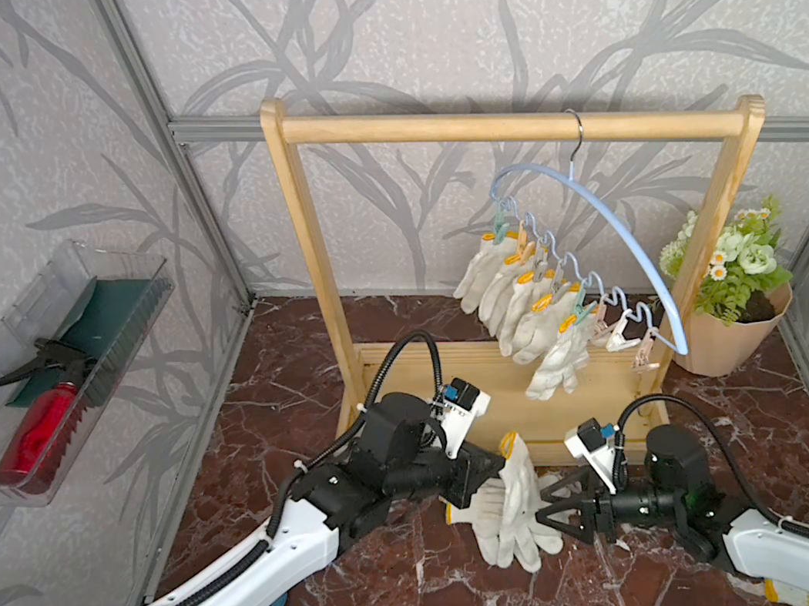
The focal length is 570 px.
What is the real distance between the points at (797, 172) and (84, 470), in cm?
127.1
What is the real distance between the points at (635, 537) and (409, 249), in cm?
70.6
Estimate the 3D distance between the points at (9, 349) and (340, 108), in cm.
58.4
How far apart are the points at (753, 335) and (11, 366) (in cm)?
106.2
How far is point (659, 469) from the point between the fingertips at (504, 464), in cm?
20.2
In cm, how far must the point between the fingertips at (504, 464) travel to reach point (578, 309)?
23.1
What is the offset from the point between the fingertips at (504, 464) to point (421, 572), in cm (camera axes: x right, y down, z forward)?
-12.4, 18.4, 9.7
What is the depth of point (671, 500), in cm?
68.2
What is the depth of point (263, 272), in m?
1.228
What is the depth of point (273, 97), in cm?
93.5
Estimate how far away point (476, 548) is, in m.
0.877
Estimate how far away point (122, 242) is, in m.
0.881
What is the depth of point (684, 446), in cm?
66.9
